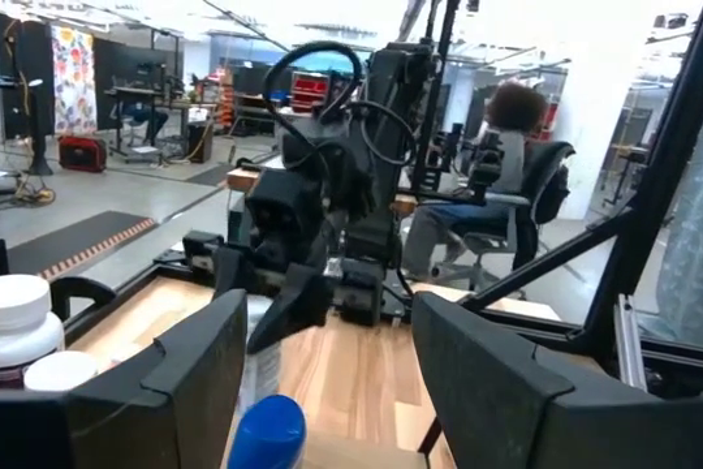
Query: For the next grasp on the white cap near (8, 298), shift left or shift right?
Result: left
Query: Point the gripper at the white bottle near (12, 334): going by the camera picture, up or down?
Result: down
Query: lateral offset of the white bottle near (12, 334) from the gripper fingers? Measure in cm.
Result: left: 20.6cm
Query: How far ahead of the fingertips is the white bottle near (12, 334), measured along the gripper's pointing direction? Measure in cm.
Result: approximately 14.7cm
